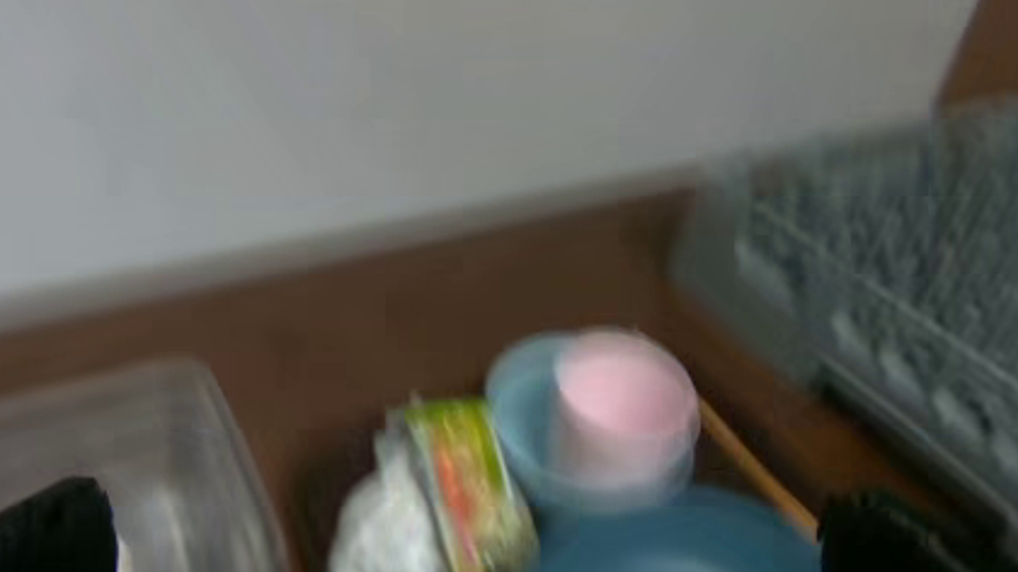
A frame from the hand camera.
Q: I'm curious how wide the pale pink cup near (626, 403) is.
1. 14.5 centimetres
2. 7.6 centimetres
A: 2
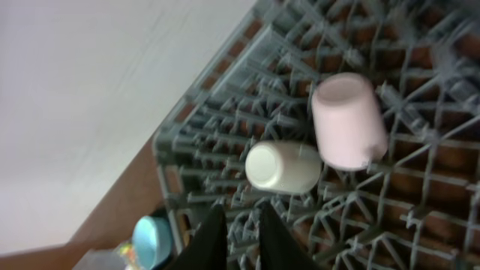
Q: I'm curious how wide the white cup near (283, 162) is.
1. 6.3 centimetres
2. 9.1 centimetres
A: 1
